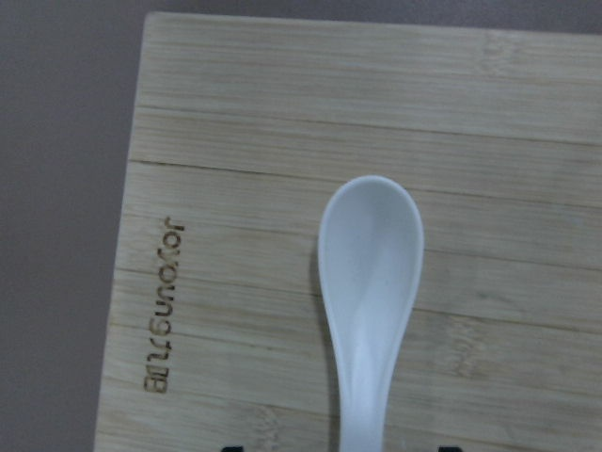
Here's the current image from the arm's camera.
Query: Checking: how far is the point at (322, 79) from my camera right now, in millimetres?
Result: 175 millimetres
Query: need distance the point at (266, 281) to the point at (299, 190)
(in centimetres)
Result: 3.9 centimetres
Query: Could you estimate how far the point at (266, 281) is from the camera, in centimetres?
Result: 17.5 centimetres
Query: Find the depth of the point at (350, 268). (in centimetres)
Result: 16.0 centimetres
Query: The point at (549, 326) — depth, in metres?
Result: 0.159 metres
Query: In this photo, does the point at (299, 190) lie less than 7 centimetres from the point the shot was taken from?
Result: no
